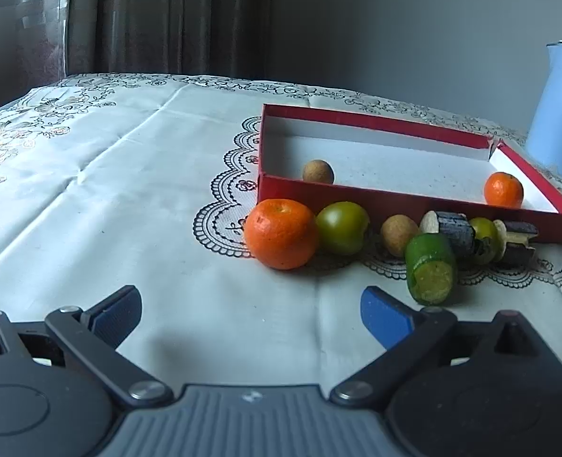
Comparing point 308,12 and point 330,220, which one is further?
point 308,12

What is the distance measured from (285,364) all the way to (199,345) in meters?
0.041

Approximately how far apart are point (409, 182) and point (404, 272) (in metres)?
0.135

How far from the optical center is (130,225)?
0.726 ft

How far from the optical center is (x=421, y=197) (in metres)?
0.232

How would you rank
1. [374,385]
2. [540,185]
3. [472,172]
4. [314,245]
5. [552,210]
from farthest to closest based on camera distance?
[472,172], [540,185], [552,210], [314,245], [374,385]

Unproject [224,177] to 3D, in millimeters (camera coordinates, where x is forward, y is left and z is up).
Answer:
(294, 48, 43)

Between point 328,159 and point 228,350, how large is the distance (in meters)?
0.235

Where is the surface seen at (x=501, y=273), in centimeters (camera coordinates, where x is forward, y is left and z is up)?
(23.2, -17.0, -3.7)

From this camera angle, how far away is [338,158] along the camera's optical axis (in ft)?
1.144

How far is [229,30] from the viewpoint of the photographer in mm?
1078

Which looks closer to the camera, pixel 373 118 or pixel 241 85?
pixel 373 118

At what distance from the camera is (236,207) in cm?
26.0

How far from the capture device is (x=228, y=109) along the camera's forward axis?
1.470 feet

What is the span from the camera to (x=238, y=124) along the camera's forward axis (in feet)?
1.341

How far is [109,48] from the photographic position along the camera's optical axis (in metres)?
0.640

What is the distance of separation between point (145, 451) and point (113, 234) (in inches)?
7.52

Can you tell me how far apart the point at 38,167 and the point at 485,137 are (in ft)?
1.714

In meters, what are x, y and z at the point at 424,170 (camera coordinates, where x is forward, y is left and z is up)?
(0.359, -0.157, 0.060)

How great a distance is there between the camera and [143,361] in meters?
0.143

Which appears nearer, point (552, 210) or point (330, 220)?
point (330, 220)

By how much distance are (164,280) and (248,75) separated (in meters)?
1.251

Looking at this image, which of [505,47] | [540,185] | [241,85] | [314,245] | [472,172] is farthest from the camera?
[505,47]
